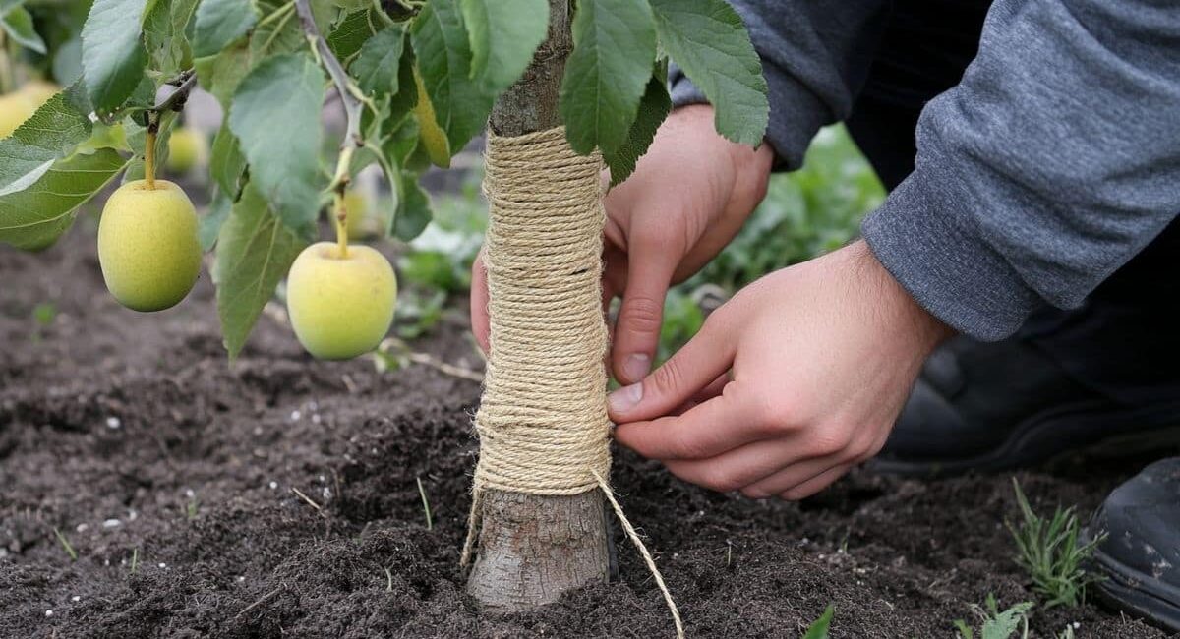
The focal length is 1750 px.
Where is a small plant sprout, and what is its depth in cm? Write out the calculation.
Location: (1052, 553)
Endpoints: (1015, 478), (1076, 605)
Span in pixels = √((1076 − 1015)² + (605 − 478)²) = 141 px
Physical span ≈ 9.1 cm
Distance from the camera = focal length × physical span ÷ span in pixels = 1750 × 9.1 ÷ 141 = 112.9 cm
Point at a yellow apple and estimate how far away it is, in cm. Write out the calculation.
Location: (148, 246)
Endpoints: (146, 181), (151, 311)
Span in pixels = √((151 − 146)² + (311 − 181)²) = 130 px
Physical span ≈ 6.7 cm
Distance from the camera = focal length × physical span ÷ span in pixels = 1750 × 6.7 ÷ 130 = 90.2 cm
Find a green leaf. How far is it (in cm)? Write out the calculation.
Location: (250, 264)
Endpoints: (229, 356), (265, 199)
Span in pixels = √((265 − 229)² + (356 − 199)²) = 161 px
Physical span ≈ 7.9 cm
Distance from the camera = focal length × physical span ÷ span in pixels = 1750 × 7.9 ÷ 161 = 85.9 cm
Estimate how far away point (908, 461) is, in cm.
138.4
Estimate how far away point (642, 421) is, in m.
1.046
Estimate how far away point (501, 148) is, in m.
0.968
